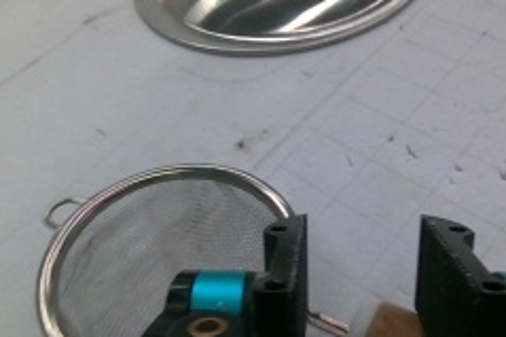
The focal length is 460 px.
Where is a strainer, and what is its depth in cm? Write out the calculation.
Location: (181, 217)
Edges: (41, 311), (251, 176)
Size in pixels = √((251 − 41)² + (311 − 176)²) = 250 px
Real size ≈ 7.5 cm
Distance = focal length × real size ÷ size in pixels = 460 × 7.5 ÷ 250 = 13.8 cm
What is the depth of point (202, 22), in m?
0.20
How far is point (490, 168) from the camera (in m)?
0.15
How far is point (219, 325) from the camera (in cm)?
7.1
